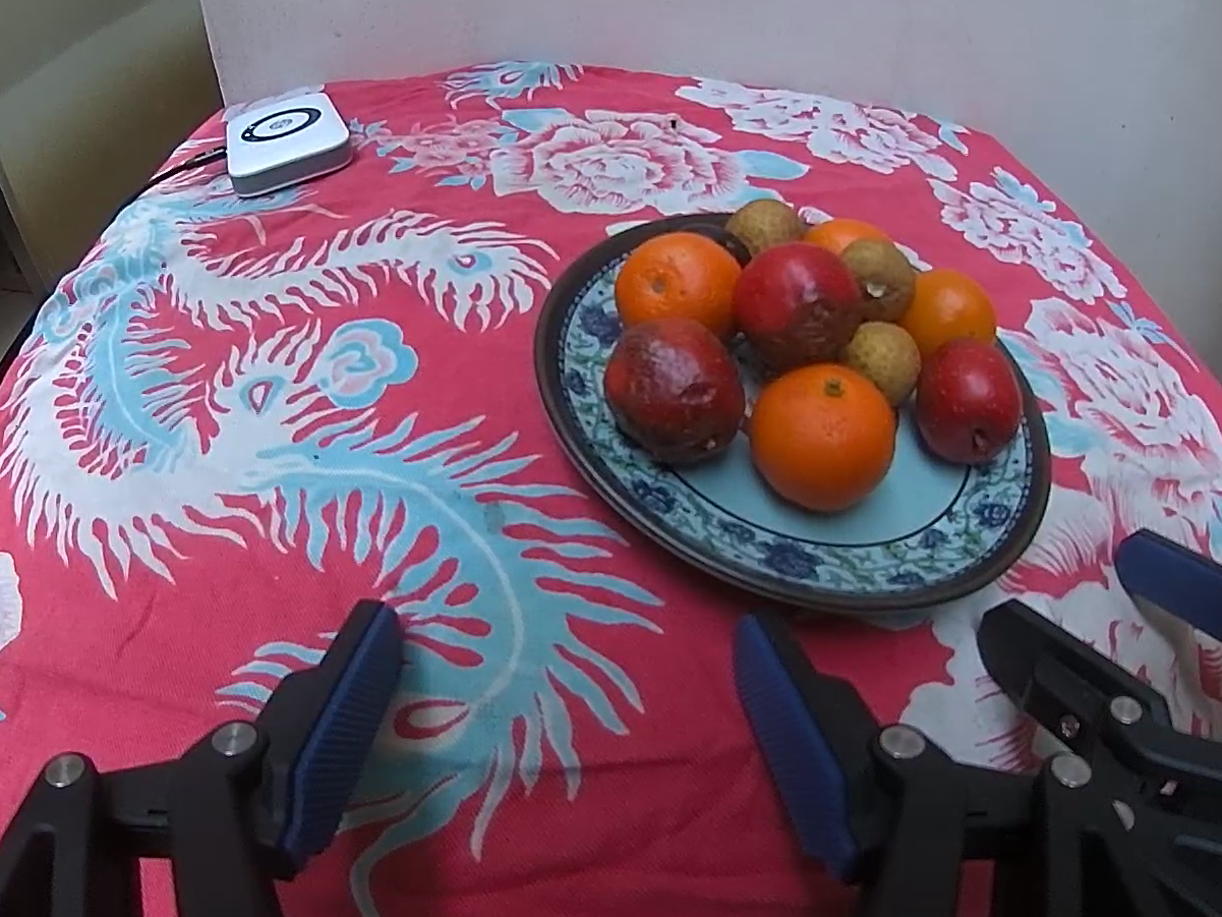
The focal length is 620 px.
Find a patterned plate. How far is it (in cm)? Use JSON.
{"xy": [937, 532], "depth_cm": 13.1}
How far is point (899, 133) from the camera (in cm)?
31.5
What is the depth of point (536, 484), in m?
0.146
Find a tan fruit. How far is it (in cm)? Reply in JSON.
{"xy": [881, 353], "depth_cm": 14.7}
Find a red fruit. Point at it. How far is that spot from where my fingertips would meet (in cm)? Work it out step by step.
Where the fingertips would meet: pixel (561, 617), depth ~ 13.1 cm
Red fruit: pixel (672, 386), depth ~ 12.8 cm
Ahead = object depth - fingertip depth = 12.8 - 13.1 = -0.3 cm
Right of the fingertips ~ 2.3 cm
Down from the fingertips ~ -4.9 cm
Total distance = sqrt(ahead**2 + right**2 + down**2) = sqrt((-0.3)**2 + 2.3**2 + (-4.9)**2) = 5.4 cm
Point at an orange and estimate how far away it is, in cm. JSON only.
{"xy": [819, 426], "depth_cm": 12.2}
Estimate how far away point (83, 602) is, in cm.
12.1
